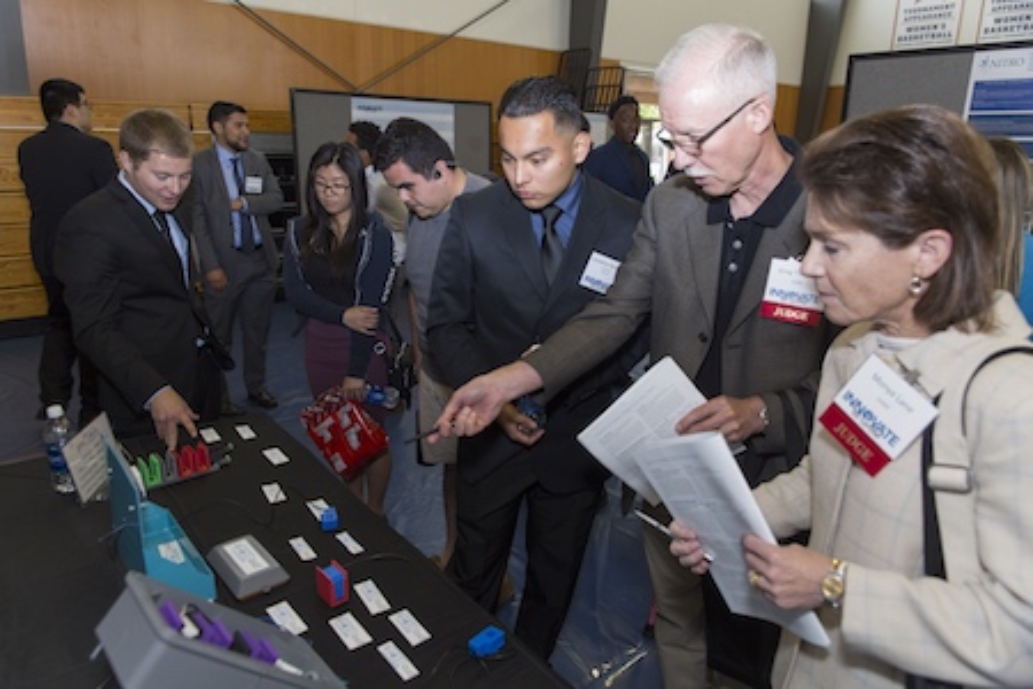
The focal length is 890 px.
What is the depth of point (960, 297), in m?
0.841
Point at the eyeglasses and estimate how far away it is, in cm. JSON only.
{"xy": [701, 138], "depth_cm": 117.6}
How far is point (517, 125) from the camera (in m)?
1.365
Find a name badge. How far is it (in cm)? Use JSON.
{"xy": [878, 416], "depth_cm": 88.4}
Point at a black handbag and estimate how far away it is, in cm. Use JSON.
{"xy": [400, 364], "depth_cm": 217.9}
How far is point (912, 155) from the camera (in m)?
0.833
